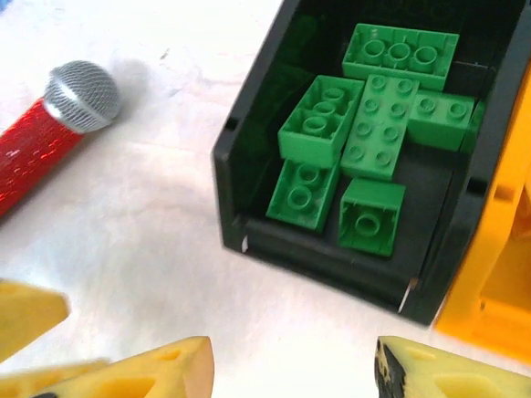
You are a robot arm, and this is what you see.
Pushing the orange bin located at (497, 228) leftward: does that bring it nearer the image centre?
yes
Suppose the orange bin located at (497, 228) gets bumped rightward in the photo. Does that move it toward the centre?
no
